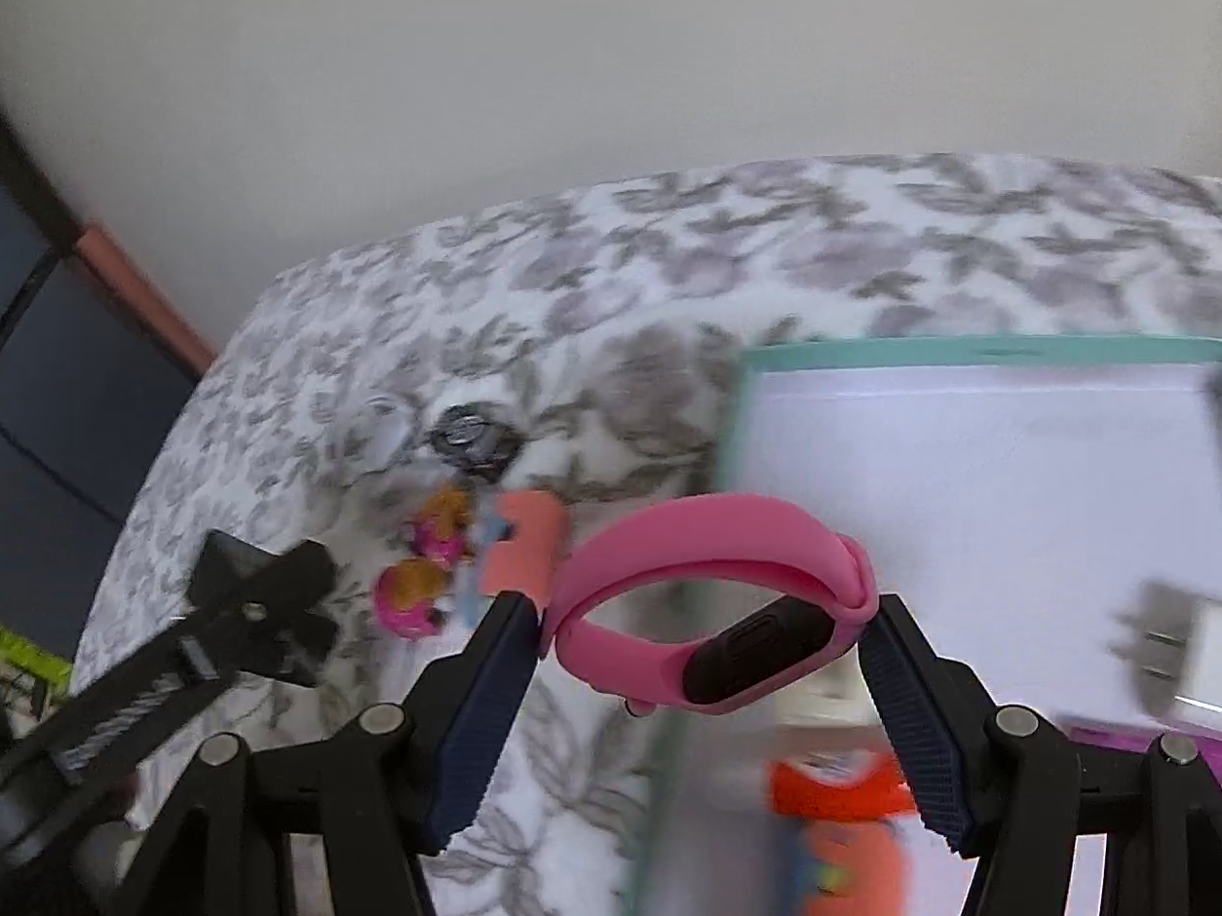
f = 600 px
- camera depth of the pink wristband: 9.4 cm
- the pink wristband width (real): 5.8 cm
